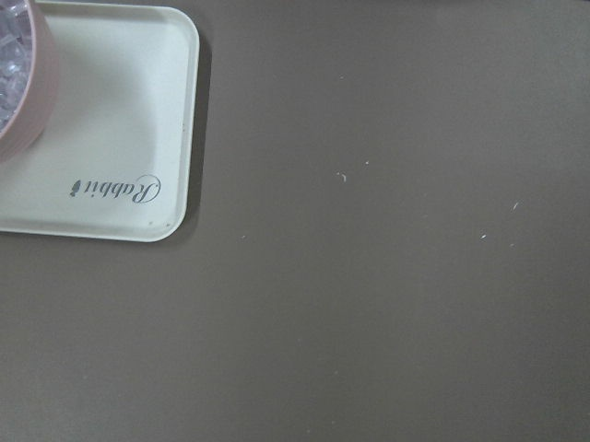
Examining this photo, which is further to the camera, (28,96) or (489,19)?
(489,19)

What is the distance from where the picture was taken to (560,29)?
0.378m

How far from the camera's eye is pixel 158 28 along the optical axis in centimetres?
40.2

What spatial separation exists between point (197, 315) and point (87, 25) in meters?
0.294

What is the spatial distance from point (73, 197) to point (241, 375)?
0.766 feet

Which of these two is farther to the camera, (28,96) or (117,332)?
(117,332)

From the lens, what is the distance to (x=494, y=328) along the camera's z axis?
400 millimetres

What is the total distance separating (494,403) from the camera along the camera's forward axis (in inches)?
15.87

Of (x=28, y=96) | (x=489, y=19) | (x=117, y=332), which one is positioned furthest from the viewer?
(x=117, y=332)

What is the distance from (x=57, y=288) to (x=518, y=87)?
47.4 cm

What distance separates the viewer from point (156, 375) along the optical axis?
0.419 m

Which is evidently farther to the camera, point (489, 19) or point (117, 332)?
point (117, 332)

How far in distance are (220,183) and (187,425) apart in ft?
0.787

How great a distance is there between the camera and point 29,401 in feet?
1.403

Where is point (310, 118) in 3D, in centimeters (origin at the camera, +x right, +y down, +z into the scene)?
(1.4, -9.8, 39.8)

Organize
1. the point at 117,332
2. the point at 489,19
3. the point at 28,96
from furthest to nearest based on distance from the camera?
the point at 117,332, the point at 489,19, the point at 28,96

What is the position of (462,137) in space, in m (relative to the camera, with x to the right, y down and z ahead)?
(0.152, -0.079, 0.391)

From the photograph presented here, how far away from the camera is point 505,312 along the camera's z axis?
399 mm

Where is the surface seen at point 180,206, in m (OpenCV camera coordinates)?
(-0.110, -0.016, 0.409)

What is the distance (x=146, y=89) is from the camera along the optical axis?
0.403m

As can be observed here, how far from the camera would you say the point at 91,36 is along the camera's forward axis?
0.402m

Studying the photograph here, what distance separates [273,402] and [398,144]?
274mm

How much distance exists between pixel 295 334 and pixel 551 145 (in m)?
0.292
